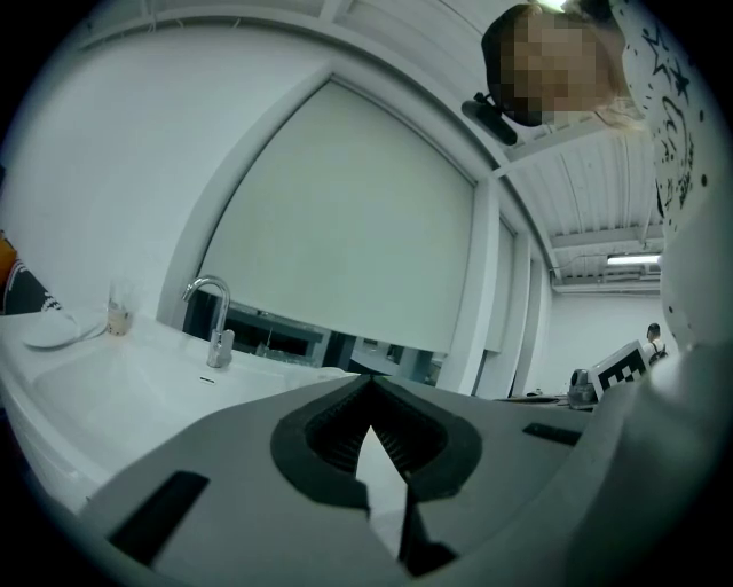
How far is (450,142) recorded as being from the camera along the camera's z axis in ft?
3.547

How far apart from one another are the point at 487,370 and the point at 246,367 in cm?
224.2

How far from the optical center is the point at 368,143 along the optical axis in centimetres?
86.4

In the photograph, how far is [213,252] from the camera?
568 mm

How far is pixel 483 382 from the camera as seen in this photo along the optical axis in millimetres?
1641

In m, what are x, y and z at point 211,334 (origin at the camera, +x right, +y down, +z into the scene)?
(-0.944, 0.257, 0.826)

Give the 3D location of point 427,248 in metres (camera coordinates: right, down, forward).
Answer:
(0.391, -0.281, 1.057)

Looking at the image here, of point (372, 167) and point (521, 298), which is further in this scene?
point (521, 298)

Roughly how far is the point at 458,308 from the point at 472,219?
0.804 metres

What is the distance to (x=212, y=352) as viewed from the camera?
37.1 cm

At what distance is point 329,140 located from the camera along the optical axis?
0.762 m

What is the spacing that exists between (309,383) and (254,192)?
31.80 inches

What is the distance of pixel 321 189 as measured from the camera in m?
0.759

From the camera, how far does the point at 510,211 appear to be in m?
1.530

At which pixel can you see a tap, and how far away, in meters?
(221, 345), 0.364 meters

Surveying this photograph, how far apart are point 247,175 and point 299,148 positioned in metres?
0.298

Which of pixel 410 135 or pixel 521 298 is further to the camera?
pixel 521 298

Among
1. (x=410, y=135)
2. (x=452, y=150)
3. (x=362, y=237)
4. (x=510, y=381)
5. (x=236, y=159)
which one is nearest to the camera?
(x=236, y=159)
